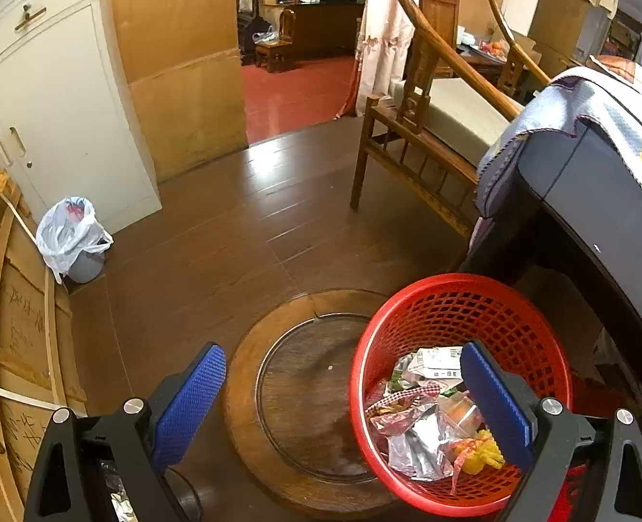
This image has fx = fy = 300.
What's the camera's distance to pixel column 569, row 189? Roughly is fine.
0.16 metres.
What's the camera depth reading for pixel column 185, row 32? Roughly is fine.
0.85 metres.
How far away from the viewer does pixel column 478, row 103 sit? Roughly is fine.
0.64 metres.
